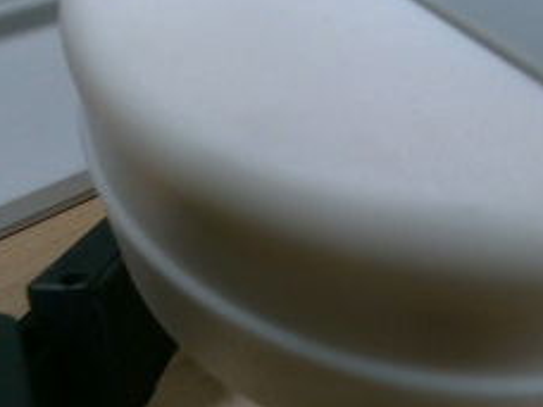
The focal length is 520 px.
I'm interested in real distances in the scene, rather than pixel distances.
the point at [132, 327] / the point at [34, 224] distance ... 0.113 metres
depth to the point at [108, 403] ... 0.078 metres
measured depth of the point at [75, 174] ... 0.169 metres
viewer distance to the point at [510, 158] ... 0.045 metres
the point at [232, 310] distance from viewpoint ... 0.060 metres
